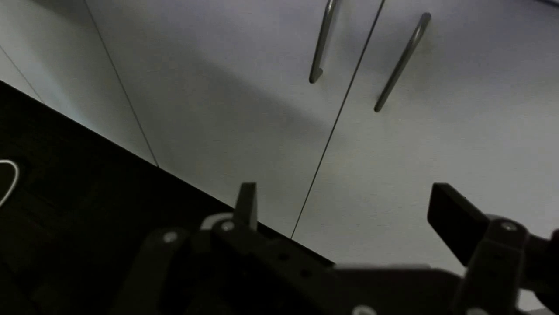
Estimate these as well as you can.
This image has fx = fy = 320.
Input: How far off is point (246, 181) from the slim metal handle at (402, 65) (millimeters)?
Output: About 476 mm.
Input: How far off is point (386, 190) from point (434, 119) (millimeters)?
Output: About 167 mm.
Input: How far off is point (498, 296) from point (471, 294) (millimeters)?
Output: About 6 mm.
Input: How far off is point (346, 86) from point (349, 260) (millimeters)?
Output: About 513 mm.
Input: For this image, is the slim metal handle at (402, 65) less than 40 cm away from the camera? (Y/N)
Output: Y.
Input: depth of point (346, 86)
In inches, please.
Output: About 14.9 in.
